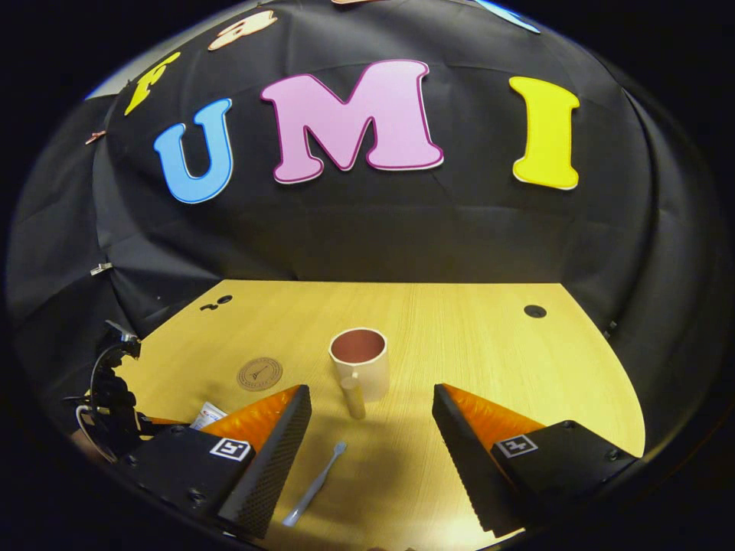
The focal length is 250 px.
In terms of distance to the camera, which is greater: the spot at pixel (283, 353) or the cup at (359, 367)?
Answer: spot at pixel (283, 353)
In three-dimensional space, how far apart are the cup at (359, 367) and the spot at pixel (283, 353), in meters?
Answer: 0.223
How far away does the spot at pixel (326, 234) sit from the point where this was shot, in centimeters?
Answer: 56.5
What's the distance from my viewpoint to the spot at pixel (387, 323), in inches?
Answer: 19.0
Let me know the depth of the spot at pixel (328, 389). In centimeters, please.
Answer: 33.3
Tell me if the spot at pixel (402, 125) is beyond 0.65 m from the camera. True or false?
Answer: False.
